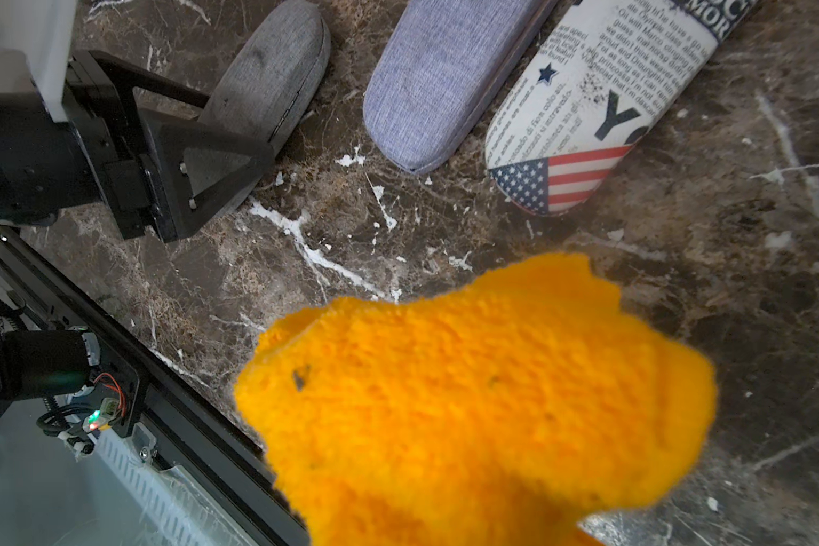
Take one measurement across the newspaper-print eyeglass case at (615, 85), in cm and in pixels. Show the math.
True span ≈ 5.9 cm
Opposite edges: (552, 32), (657, 120)
Span in the image = √((657 − 552)² + (120 − 32)²) = 137 px
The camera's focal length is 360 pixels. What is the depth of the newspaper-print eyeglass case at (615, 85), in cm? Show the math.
Distance = focal length × true span / span in the image = 360 × 5.9 / 137 = 15.5 cm
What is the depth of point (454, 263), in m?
0.219
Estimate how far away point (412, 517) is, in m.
0.063
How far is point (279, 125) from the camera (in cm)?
25.8
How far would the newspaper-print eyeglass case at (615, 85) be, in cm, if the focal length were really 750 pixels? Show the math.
Distance = focal length × true span / span in the image = 750 × 5.9 / 137 = 32.3 cm
